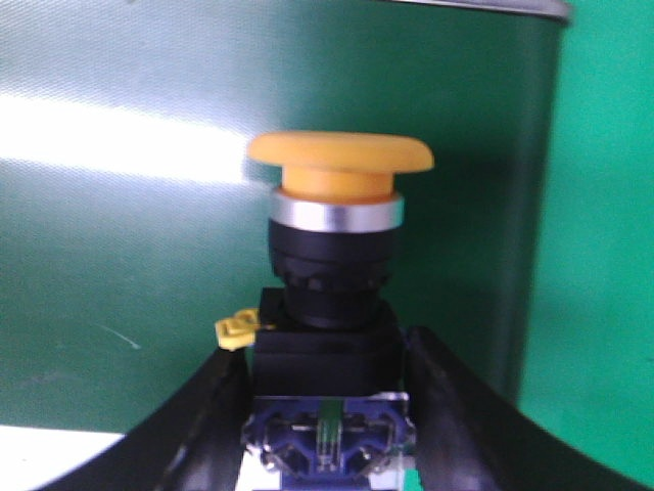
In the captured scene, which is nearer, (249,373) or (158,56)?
(249,373)

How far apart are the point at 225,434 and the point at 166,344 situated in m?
0.08

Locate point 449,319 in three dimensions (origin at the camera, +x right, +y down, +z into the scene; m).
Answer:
(0.042, 0.029, 0.170)

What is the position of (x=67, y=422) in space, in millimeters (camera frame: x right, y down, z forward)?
(-85, 63, 170)

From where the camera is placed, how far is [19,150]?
0.513 feet

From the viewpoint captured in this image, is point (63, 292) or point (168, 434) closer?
point (168, 434)

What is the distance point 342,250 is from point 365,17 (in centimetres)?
9.2

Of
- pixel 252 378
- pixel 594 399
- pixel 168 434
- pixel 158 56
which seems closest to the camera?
pixel 168 434

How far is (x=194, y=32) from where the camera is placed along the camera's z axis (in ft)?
0.51

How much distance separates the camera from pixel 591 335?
0.632ft

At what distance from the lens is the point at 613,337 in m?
0.19

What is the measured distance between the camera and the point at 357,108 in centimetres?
15.9

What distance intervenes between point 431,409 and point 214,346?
0.09 metres

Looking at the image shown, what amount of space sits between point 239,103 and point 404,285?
0.260 ft

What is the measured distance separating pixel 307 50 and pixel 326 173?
7.5cm

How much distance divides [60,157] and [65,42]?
0.03m

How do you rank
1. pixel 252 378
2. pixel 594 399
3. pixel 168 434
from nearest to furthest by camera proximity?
1. pixel 168 434
2. pixel 252 378
3. pixel 594 399

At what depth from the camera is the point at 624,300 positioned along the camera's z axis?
19.1 centimetres

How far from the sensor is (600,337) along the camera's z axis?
19.3 cm

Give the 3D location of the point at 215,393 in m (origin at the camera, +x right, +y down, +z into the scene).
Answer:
(-0.019, 0.027, 0.086)

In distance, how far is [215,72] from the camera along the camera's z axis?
156 mm

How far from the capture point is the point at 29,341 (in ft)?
0.54

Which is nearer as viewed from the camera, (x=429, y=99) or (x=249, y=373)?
(x=249, y=373)
